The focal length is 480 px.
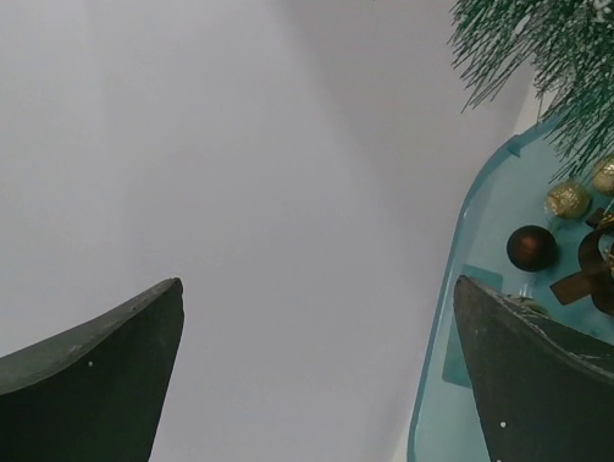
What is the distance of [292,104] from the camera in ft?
2.116

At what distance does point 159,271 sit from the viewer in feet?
2.060

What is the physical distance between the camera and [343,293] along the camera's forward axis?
66.2 centimetres

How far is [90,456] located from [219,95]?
58.9 centimetres

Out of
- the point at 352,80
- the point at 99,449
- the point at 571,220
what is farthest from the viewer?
the point at 352,80

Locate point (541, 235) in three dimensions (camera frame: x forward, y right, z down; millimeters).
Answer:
(464, 233, 4)

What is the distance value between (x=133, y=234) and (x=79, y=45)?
245 mm

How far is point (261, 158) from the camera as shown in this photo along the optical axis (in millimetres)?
642

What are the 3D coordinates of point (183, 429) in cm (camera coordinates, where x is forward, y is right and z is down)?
(63.9, -16.4, 26.4)

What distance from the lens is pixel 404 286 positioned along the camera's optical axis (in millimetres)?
673

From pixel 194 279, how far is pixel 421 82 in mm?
415

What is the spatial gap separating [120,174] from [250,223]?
17.7 cm

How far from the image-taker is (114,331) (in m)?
0.101

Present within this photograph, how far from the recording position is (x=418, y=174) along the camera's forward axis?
2.200 feet

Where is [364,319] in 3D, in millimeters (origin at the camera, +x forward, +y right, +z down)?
(667, 81, 124)

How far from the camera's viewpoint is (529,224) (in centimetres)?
50.4

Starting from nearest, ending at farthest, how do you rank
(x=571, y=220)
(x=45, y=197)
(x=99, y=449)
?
1. (x=99, y=449)
2. (x=571, y=220)
3. (x=45, y=197)

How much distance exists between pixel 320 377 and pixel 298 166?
0.955 ft

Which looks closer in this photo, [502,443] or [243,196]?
[502,443]

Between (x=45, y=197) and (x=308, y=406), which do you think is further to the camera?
(x=308, y=406)

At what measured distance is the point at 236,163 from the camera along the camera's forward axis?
25.11 inches

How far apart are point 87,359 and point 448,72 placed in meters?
0.678

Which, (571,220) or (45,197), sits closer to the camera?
(571,220)
